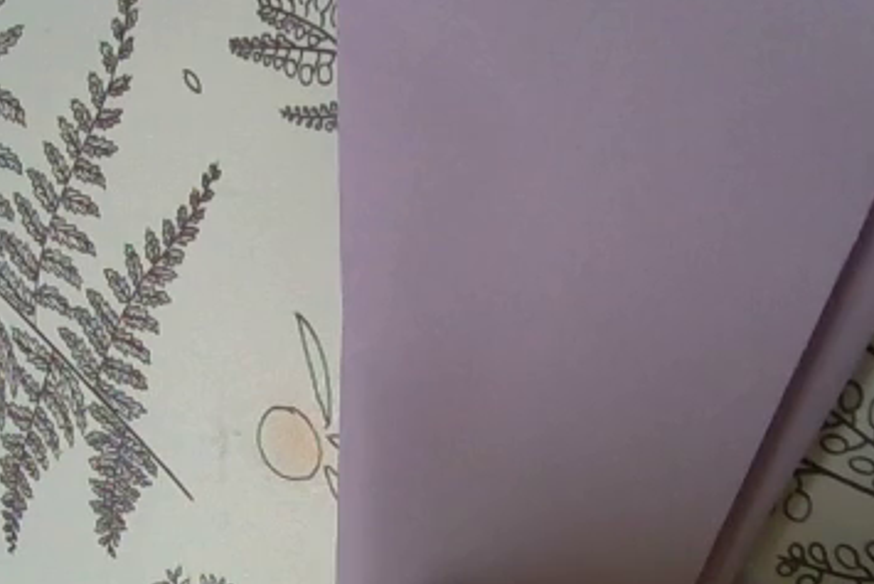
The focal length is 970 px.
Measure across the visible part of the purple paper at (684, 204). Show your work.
Physical size ≈ 4.7 cm
Edge pixels: (343, 204), (870, 204)
Size in the image = 870 − 343 = 527 px
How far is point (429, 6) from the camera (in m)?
0.087
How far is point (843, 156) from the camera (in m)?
0.070
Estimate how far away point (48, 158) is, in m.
0.119
